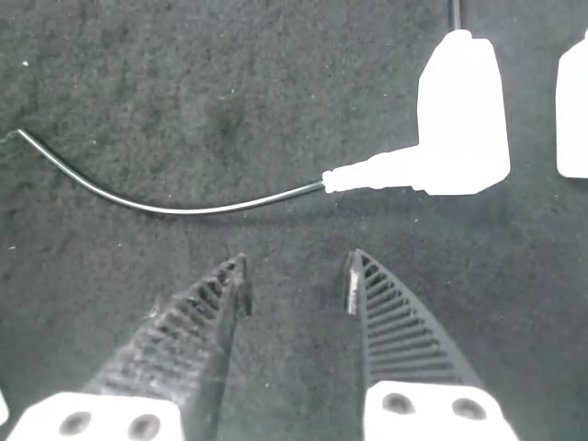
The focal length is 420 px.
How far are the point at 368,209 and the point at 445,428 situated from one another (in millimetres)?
93

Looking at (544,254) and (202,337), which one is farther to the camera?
(544,254)

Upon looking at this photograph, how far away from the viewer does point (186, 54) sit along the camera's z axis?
0.168 m

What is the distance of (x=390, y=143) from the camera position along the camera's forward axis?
160 mm

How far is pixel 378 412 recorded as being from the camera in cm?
7.7

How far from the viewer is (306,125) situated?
0.163m

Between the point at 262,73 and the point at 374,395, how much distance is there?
128mm

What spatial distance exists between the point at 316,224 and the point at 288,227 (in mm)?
11

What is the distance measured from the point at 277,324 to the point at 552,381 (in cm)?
10.0

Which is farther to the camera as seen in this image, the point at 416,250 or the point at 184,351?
the point at 416,250

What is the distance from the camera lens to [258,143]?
16.3 centimetres

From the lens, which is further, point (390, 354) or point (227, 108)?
point (227, 108)

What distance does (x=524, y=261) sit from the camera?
0.154 metres

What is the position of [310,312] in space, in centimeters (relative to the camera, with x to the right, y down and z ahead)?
(0.8, 3.7, 15.4)

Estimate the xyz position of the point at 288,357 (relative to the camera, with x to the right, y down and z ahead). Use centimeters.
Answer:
(0.0, 5.3, 15.3)

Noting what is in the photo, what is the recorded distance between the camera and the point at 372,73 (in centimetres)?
16.4

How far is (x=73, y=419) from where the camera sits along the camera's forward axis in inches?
2.74
